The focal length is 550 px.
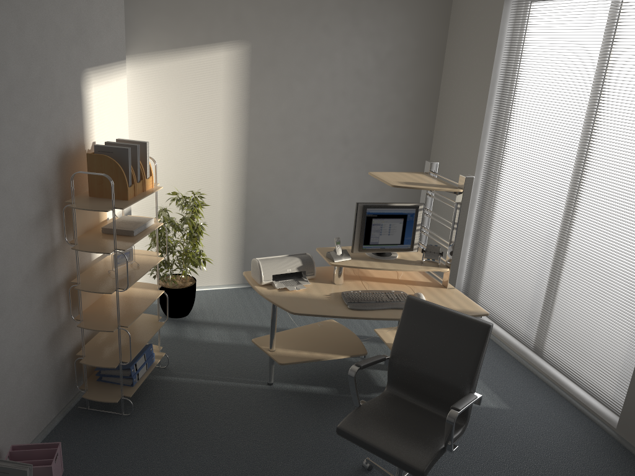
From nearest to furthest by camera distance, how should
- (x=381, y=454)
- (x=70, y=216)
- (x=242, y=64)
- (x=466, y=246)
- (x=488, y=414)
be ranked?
1. (x=381, y=454)
2. (x=70, y=216)
3. (x=488, y=414)
4. (x=242, y=64)
5. (x=466, y=246)

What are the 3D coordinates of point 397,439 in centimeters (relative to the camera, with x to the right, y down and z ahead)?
(39, 98, 267)

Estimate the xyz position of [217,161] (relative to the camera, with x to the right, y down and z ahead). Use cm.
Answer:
(-92, -70, 504)

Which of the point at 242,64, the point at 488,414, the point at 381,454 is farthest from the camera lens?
the point at 242,64

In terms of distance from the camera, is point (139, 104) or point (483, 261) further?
point (483, 261)

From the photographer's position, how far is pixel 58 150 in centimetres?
313

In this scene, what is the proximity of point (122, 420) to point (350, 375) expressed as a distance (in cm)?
161

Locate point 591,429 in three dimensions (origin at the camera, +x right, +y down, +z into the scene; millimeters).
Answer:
(1865, 1307, 3745)

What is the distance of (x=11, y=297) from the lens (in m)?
2.86

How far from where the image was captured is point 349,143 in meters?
5.41

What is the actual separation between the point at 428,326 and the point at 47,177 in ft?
7.39

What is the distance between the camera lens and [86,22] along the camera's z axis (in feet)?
10.7

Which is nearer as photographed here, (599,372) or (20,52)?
(20,52)

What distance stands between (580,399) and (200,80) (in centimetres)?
394

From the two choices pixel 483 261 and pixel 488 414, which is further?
pixel 483 261

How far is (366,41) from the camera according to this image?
16.8 ft

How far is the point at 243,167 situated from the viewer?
16.8 ft

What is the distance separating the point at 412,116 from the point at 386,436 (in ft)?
12.0

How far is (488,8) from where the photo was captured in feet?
15.7

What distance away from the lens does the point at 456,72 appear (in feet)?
17.2

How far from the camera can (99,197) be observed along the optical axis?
326 centimetres

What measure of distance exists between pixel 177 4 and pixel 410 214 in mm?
2579

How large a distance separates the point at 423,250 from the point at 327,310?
3.04 ft
